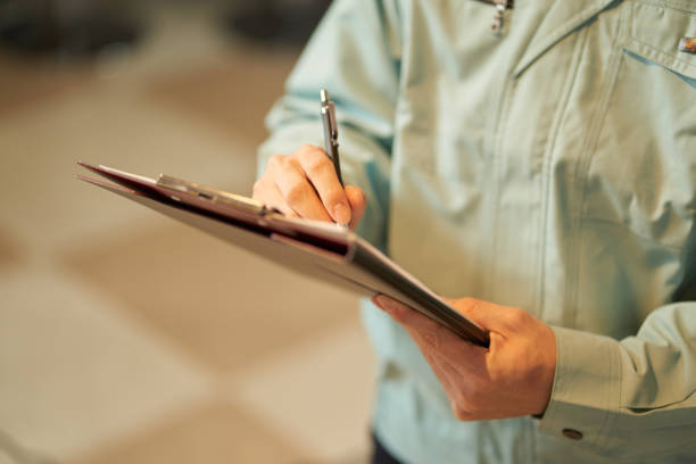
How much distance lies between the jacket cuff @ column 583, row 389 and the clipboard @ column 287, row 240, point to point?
That's roughly 33.7 cm.

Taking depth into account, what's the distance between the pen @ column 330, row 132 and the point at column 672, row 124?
Straight line: 31.4 cm.

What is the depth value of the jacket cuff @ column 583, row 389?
About 103.7 cm from the camera.

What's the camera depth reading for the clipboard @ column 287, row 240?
Roughly 89.3 cm.

